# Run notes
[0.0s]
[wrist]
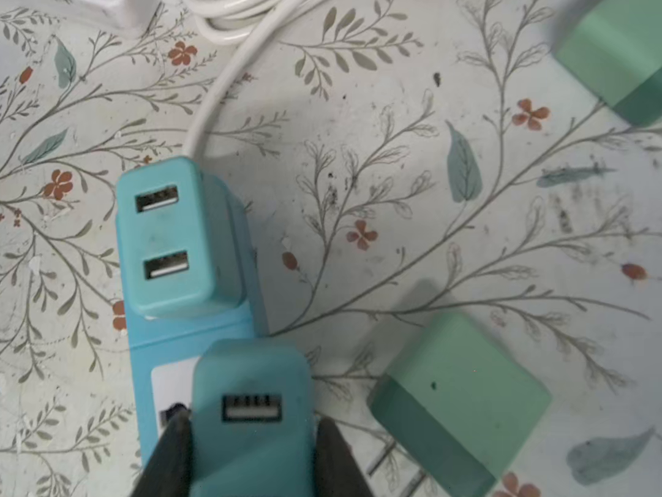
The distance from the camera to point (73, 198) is 18.6 cm.
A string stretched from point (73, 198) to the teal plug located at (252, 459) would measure 16.4 cm.
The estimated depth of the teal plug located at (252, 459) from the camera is 8.5 cm.
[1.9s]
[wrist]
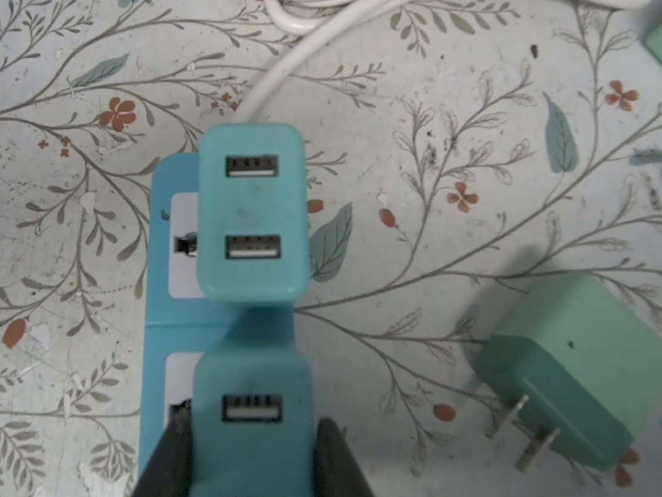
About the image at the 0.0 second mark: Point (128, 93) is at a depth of 19.5 cm.
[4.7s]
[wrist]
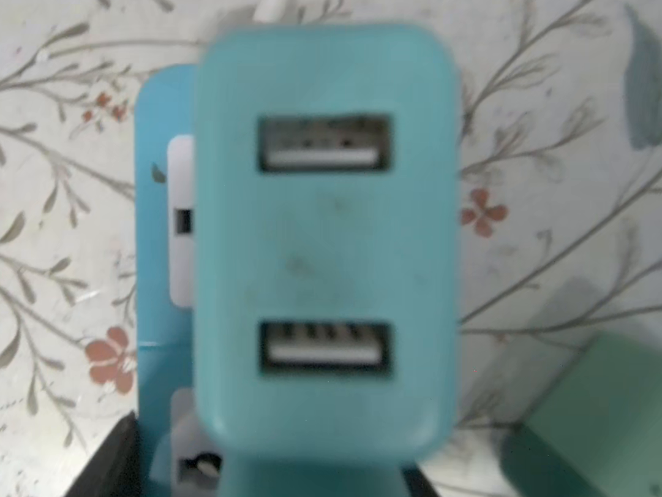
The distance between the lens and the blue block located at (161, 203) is 8.1 cm.
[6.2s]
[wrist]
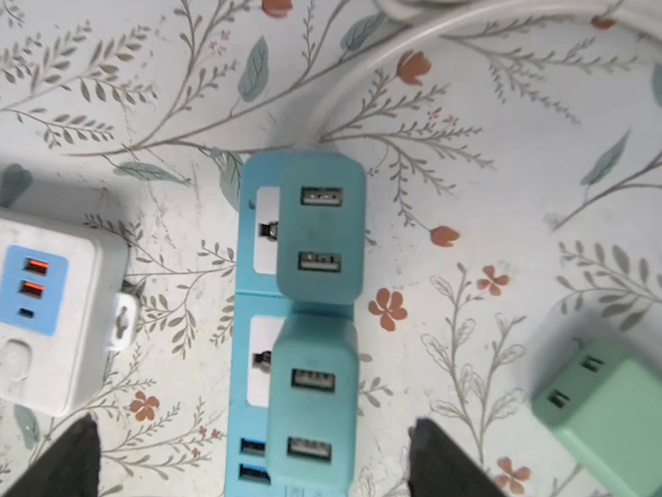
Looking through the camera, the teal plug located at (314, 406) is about 12.4 cm away.
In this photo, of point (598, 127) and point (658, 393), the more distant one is point (598, 127).
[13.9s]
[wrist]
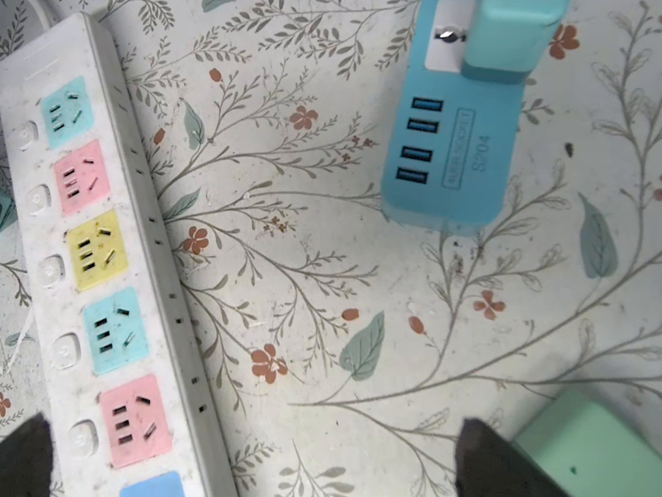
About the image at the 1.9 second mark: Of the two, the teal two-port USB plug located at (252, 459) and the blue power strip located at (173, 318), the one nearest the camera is the teal two-port USB plug.
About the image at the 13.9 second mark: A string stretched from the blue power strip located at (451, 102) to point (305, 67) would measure 8.8 cm.
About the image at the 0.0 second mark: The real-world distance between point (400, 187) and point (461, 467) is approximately 9.9 cm.
